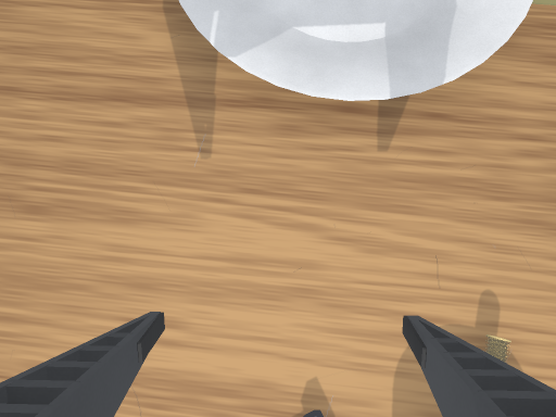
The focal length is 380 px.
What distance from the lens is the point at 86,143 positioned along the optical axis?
0.20m

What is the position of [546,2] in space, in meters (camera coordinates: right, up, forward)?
(0.149, 0.114, 0.211)

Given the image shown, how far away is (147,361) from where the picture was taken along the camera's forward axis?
0.17m

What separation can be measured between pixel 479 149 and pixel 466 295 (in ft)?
0.24

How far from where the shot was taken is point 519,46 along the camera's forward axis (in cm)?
20.5

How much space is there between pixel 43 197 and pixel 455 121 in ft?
0.70

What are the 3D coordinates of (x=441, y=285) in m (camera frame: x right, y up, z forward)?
(0.076, -0.036, 0.178)

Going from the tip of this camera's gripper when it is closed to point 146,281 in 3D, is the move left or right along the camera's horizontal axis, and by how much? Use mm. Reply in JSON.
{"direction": "left", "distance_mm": 64}

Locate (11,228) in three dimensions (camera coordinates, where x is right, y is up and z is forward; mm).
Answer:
(-131, -10, 188)

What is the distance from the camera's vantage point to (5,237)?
0.613ft

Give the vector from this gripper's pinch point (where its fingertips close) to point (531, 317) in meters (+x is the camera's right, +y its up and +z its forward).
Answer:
(0.115, -0.011, 0.045)

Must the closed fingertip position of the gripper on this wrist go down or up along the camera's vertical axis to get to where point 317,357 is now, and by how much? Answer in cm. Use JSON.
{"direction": "down", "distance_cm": 2.9}

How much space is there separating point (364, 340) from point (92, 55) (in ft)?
0.67

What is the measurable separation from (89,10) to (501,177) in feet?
0.78

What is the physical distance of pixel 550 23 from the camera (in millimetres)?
208

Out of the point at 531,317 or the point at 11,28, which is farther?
the point at 11,28

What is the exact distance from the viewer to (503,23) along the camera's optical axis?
188mm

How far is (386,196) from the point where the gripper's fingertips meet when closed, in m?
0.09

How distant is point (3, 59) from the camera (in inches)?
8.21

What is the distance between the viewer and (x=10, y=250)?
185 millimetres

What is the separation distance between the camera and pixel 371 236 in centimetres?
18.4

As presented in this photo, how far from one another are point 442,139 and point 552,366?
0.12m

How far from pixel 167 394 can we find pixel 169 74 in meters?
0.16

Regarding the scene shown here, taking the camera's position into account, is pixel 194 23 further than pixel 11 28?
No
